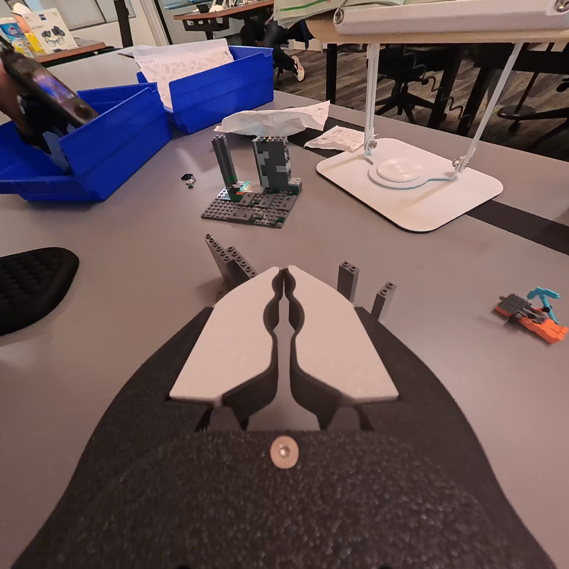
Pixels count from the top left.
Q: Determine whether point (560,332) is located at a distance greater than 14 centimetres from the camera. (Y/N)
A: Y
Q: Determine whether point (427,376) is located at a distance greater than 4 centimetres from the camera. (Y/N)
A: Y
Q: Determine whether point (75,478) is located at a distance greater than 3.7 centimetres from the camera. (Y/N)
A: Y
